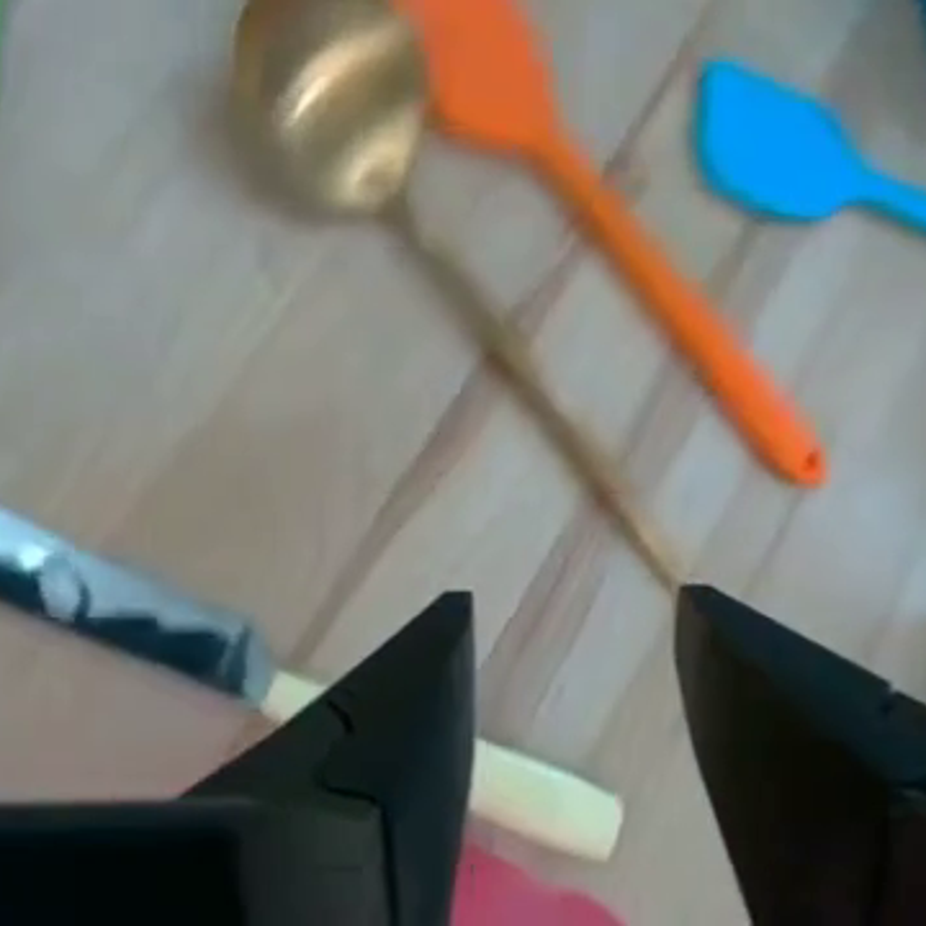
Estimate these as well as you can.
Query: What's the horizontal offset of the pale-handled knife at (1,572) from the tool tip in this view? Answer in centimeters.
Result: Left 11.0 centimeters
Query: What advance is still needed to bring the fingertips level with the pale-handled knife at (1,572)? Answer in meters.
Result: Approx. 0.054 meters
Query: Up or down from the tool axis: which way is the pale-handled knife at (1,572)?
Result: Down
